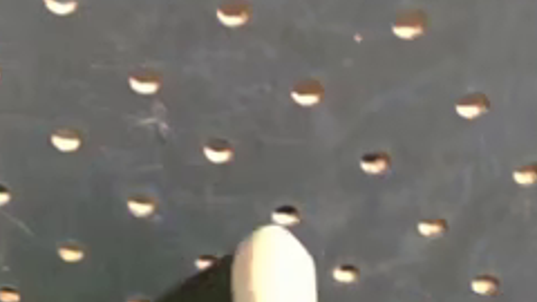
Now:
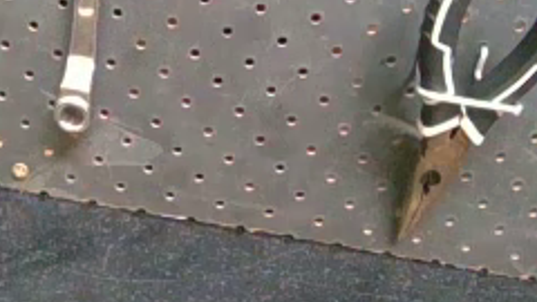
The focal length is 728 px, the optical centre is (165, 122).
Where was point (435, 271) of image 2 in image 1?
out of view
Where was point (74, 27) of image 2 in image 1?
out of view
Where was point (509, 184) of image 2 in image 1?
out of view
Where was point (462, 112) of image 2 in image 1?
out of view
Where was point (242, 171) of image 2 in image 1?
out of view
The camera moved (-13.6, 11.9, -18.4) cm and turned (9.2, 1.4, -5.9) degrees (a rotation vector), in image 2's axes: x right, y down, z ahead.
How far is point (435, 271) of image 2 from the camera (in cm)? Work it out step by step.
Same point in image 1: out of view, so can't triangulate
Depth by eye ~ 37.1 cm
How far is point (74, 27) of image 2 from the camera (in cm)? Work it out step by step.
Same point in image 1: out of view, so can't triangulate
Depth by eye ~ 33.9 cm
